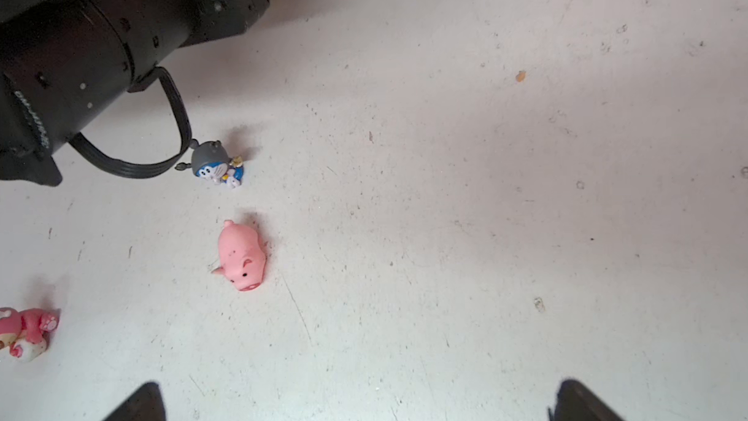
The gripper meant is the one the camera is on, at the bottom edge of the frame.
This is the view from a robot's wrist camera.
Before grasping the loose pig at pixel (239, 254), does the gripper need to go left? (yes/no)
yes
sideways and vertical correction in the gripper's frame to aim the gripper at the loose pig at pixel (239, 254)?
The gripper should go 8.9 cm to the left and 10.1 cm down.
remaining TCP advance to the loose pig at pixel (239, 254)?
Close to 18.5 cm.
